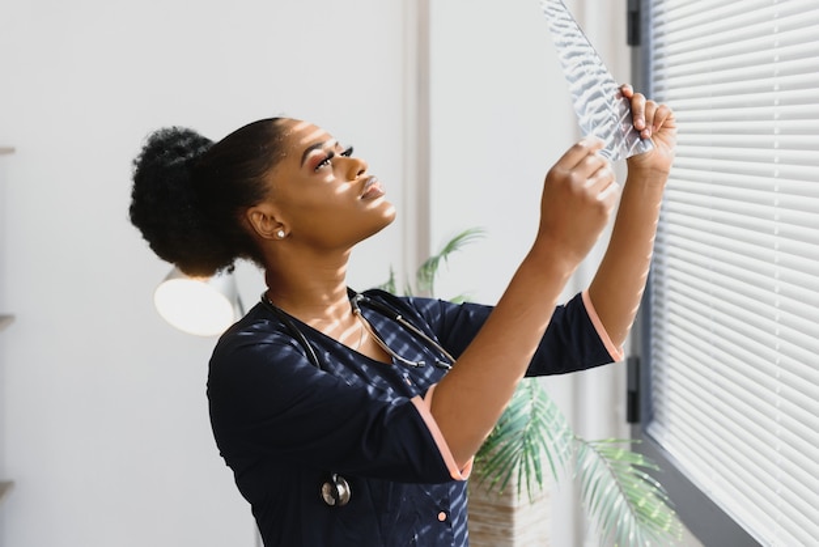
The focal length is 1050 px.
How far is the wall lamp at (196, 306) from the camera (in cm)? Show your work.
Edges: (153, 302), (238, 302)
Physical size ~ 15.3 cm
Size in the image = 238 - 153 = 85 px
Distance from the camera = focal length * physical size / size in the image = 1050 * 15.3 / 85 = 189.0 cm
